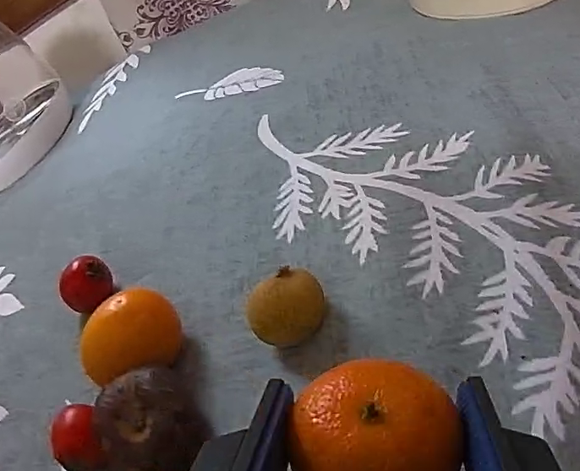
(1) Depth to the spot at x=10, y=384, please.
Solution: 251 mm.
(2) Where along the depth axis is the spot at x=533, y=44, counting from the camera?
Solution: 264 mm.
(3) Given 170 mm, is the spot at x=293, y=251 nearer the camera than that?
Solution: No.
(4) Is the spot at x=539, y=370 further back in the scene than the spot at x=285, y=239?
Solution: No.
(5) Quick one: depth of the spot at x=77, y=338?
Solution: 252 mm.
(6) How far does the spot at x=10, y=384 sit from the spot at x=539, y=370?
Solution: 261 mm.
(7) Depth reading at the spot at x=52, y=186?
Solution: 405 mm.
